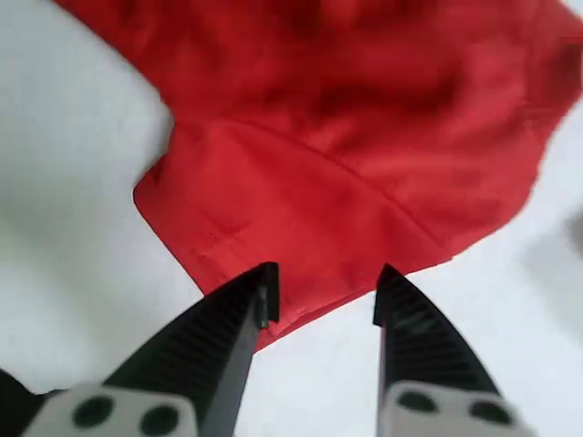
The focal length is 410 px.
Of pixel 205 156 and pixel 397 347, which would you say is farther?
pixel 205 156

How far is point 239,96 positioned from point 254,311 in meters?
0.106

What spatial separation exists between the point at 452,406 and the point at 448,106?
0.143 m

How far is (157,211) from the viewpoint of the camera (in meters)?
0.200

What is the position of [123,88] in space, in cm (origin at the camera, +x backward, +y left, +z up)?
(-18.2, 7.8, 5.7)

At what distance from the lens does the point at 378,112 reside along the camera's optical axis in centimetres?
18.7

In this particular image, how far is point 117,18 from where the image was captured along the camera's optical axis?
17.2cm

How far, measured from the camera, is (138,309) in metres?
0.218

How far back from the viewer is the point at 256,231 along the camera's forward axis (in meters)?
0.205

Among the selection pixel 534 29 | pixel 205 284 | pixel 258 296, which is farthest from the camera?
pixel 205 284

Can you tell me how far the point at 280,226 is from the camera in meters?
0.204

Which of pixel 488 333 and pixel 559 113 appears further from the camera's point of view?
pixel 488 333

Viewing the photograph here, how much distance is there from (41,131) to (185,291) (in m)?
0.101

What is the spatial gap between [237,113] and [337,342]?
0.133 metres

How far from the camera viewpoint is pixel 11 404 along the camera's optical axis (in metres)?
0.228

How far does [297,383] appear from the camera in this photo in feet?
0.777

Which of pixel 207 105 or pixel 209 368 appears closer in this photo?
pixel 209 368

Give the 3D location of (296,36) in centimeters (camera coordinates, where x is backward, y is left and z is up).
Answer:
(-17.7, 0.2, 7.8)

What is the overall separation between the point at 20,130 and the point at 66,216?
0.043m

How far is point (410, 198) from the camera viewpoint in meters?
0.199

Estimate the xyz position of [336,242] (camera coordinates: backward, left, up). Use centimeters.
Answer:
(-20.8, -1.8, -1.2)

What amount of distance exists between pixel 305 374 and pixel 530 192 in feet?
0.501

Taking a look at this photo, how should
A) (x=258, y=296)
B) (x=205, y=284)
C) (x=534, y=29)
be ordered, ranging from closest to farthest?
(x=258, y=296)
(x=534, y=29)
(x=205, y=284)
